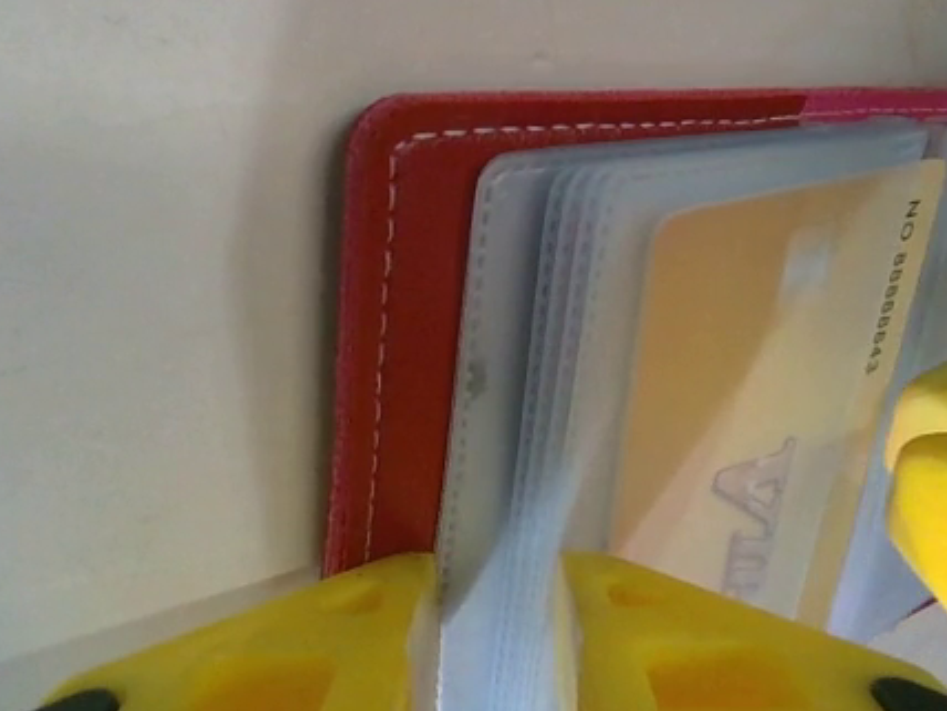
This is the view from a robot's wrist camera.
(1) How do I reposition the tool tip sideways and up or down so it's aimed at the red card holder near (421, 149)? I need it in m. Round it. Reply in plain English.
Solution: About 0.01 m to the left and 0.05 m up.
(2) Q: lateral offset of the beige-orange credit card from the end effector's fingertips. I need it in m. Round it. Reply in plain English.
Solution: 0.03 m to the right, approximately.
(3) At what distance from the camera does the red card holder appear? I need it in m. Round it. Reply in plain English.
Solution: I'd estimate 0.07 m.
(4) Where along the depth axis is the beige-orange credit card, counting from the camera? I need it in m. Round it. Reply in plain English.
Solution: Maybe 0.10 m.
